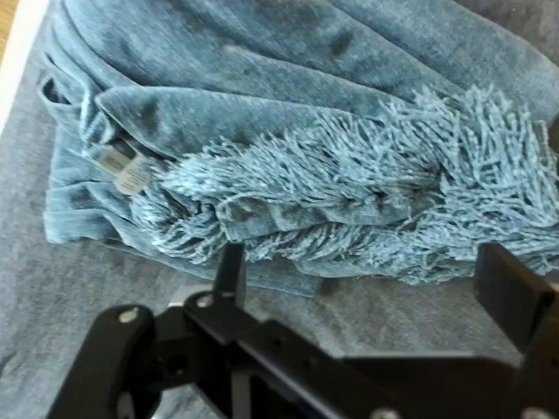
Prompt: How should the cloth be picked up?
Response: Pinch a thick fold and lift gently.

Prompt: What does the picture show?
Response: A robot gripper is positioned over a crumpled blue-grey fabric with shaggy fringe, lying on a grey surface.

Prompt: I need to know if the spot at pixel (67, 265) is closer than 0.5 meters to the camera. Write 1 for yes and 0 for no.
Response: 0

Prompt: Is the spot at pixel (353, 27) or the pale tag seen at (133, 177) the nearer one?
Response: The spot at pixel (353, 27)

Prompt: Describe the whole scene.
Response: A soft blue-grey cloth with a thick, shaggy fringe lies bunched up on a grey fabric-like surface. Small pale tags stick out near its left side. The black jaws of a gripper reach in from the bottom of the view.

